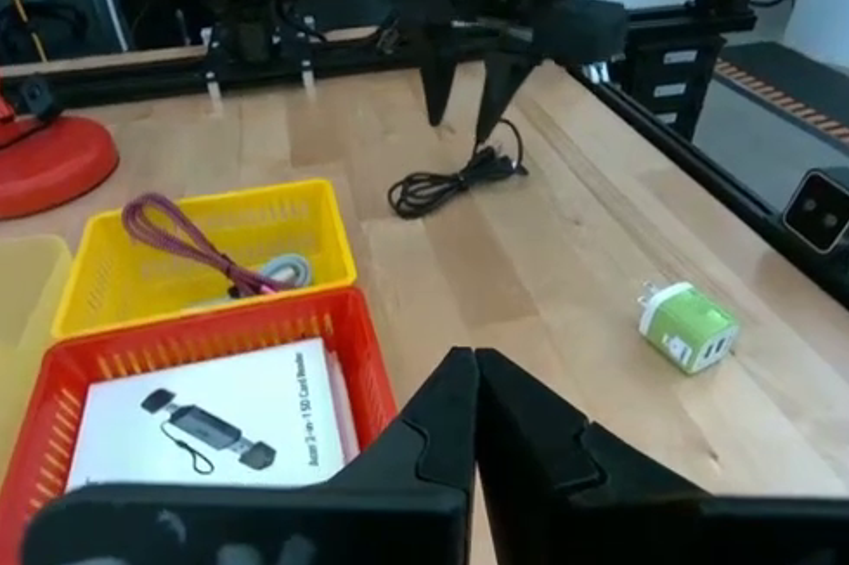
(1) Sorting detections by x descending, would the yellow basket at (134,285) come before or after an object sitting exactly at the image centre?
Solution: after
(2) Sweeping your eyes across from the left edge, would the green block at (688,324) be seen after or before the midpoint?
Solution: after
